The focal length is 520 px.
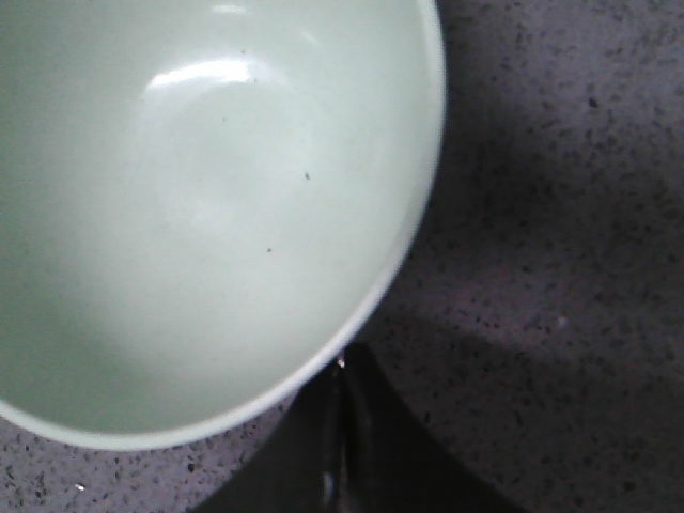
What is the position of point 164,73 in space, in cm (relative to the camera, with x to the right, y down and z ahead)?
(-5.1, -5.0, 15.4)

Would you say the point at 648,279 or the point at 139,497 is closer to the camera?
the point at 648,279

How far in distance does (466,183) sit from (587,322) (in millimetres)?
47

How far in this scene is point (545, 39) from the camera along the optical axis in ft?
0.475

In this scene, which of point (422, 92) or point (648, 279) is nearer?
point (422, 92)

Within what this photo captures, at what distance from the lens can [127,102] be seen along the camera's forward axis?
0.154 metres

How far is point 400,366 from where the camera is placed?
0.145m

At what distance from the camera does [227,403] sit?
4.27 inches

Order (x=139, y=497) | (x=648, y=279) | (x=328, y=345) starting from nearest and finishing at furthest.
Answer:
(x=328, y=345), (x=648, y=279), (x=139, y=497)

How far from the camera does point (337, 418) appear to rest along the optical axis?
0.086 m

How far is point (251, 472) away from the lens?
0.228 feet

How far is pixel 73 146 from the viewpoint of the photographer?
150mm

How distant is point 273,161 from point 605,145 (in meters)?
0.089

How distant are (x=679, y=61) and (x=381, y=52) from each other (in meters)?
0.078

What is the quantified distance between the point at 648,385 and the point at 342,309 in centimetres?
8.0

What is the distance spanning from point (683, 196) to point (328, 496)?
119mm

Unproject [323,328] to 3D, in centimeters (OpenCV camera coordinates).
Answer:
(-0.3, 1.8, 11.4)

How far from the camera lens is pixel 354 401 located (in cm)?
8.9

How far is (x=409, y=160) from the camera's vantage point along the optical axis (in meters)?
0.109

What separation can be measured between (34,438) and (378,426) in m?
0.145

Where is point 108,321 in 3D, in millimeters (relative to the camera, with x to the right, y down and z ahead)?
(-61, 20, 141)

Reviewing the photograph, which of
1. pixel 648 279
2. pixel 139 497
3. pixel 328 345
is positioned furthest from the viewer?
pixel 139 497
